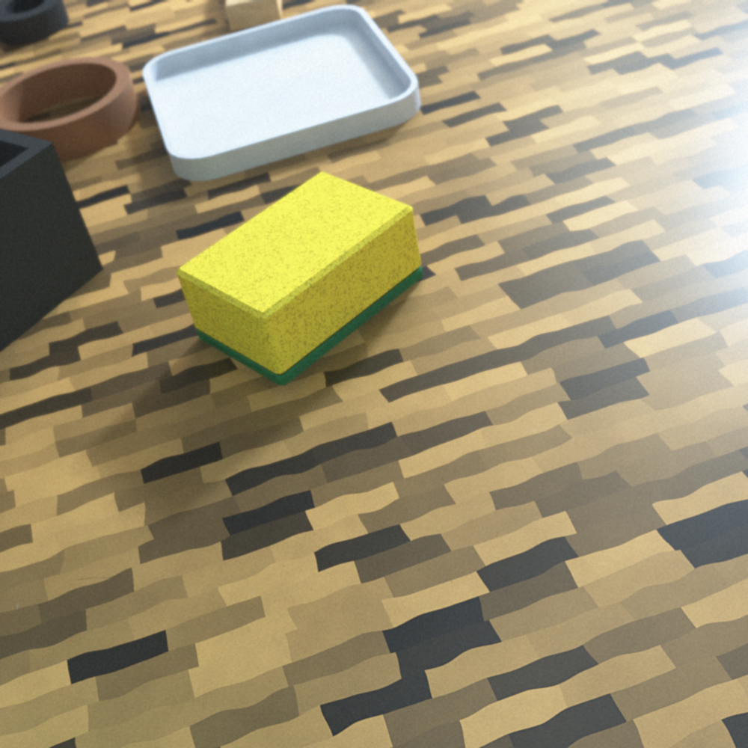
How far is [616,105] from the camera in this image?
0.603 metres

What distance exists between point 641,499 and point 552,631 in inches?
2.58

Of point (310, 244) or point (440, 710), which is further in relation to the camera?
point (310, 244)

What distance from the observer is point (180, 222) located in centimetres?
58.5

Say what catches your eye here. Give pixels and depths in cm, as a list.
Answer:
- sponge (302,275): 46.1 cm
- tray (278,92): 67.3 cm

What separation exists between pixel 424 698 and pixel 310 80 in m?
0.440

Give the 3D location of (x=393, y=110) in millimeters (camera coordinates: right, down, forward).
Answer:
(11, -150, 619)

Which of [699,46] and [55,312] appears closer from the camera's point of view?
[55,312]

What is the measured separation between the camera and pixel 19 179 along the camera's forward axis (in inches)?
19.85

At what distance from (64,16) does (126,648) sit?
1.907ft

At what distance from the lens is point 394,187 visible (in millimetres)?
577

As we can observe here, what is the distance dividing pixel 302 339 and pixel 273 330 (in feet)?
0.063

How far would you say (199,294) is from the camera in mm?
476

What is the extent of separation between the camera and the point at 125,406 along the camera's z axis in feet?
1.573

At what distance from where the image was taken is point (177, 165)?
61.5 cm

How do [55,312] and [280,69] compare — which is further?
[280,69]

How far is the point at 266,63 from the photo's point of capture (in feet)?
2.314

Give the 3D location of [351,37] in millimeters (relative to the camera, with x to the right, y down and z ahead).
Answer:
(-15, -222, 715)
